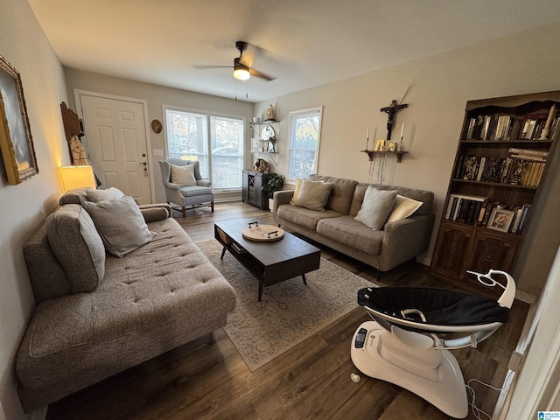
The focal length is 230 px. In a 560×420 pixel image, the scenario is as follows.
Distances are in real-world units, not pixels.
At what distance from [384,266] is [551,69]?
214cm

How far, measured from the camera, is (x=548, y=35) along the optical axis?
6.08 ft

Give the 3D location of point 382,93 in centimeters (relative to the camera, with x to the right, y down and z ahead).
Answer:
(135, -154, 297)

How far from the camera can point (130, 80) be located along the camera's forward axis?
394cm

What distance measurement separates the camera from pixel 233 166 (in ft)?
18.2

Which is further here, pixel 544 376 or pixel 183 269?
pixel 183 269

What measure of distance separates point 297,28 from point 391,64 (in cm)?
142

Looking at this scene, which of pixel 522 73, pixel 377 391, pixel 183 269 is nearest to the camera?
pixel 377 391

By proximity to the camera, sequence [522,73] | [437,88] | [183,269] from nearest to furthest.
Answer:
[183,269], [522,73], [437,88]

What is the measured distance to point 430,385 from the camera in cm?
123

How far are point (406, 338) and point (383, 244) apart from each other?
3.48 feet

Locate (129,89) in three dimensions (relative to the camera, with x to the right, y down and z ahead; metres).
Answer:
(-2.64, -2.11, 3.97)

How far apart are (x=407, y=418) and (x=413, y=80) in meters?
3.15

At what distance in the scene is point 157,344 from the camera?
1177mm

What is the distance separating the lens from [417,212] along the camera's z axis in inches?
98.4

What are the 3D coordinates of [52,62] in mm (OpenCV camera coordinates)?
(-2706, -1750, 2680)

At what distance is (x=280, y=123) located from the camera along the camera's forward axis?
470 centimetres

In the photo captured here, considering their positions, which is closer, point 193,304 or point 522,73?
point 193,304

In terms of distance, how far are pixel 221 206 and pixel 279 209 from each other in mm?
2110

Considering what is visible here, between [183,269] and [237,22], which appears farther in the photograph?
[237,22]

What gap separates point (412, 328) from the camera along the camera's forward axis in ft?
3.62

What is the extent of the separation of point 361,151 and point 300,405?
3.00 metres

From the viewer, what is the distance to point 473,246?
213 centimetres
